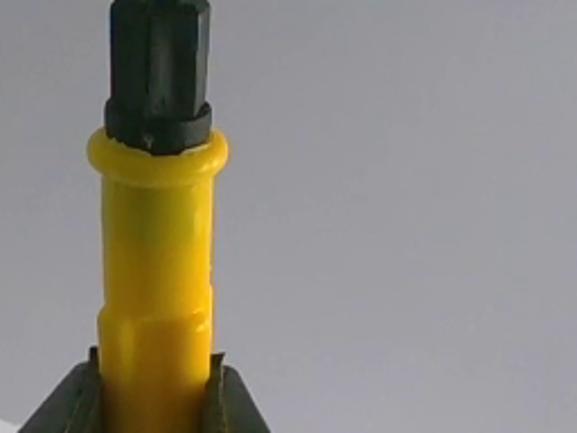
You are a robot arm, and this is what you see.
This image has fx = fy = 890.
Q: Compare the surface at [366, 14] with the surface at [413, 422]: which one is closer to the camera?
A: the surface at [366, 14]
Q: Say the depth of the surface at [510, 147]. Roughly is fine.
A: around 74 centimeters
Q: When you look at this picture and think about how far things are from the camera, which would you say is nearer, the surface at [406, 355] or the surface at [469, 14]?
A: the surface at [469, 14]
Q: Can you tell how far the surface at [343, 116] is from the camera? Roughly is fine.
A: around 72 centimeters
Q: Compute the norm of the vector from the surface at [469, 14] to the surface at [510, 147]. Roughly is fine.
A: around 11 centimeters
Q: Estimate the distance between the camera and the surface at [19, 375]. Roughly is fine.
A: around 80 centimeters
Q: How far are the surface at [19, 375] and the surface at [413, 422] from each other? Roughly is fine.
A: around 38 centimeters
